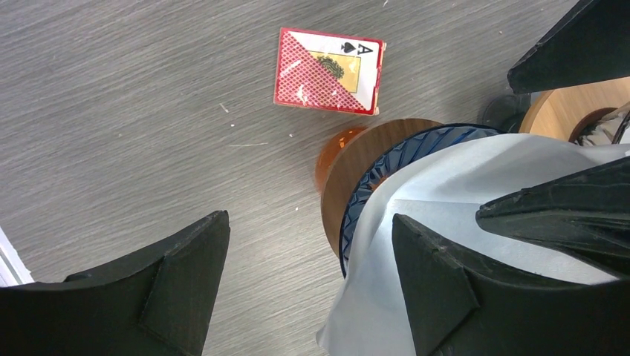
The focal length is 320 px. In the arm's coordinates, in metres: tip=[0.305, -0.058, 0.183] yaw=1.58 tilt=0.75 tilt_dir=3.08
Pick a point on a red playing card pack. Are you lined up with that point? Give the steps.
Red playing card pack: pixel (329, 63)
Where the gripper would land if lowered straight down: (301, 176)
Error right in the picture: about 0.025 m
Error up in the picture: about 0.103 m
Picture right, in the arm's axes = (cos(yaw), sin(yaw)) = (cos(1.58), sin(1.58)) = (-0.009, 1.000)
Picture up, in the arm's axes = (-sin(yaw), cos(yaw)) = (-1.000, -0.009)
Move = error right * picture right + error up * picture up = 0.025 * (-0.009, 1.000) + 0.103 * (-1.000, -0.009) = (-0.103, 0.024) m
New position = tip + move = (0.305, -0.058) + (-0.103, 0.024) = (0.202, -0.034) m
Length of the move = sqrt((-0.103)^2 + 0.024^2) = 0.106 m
Lined up (within 0.02 m)? 0.106 >= 0.02, so no
